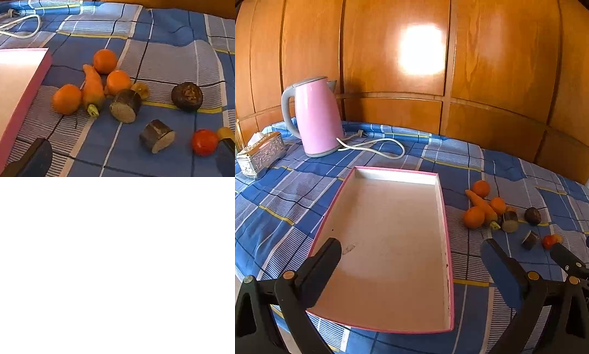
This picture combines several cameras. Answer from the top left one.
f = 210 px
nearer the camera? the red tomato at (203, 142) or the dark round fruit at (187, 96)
The red tomato
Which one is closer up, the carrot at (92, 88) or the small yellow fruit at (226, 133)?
The small yellow fruit
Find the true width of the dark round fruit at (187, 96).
0.043 m
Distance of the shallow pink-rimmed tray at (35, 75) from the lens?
0.293 m
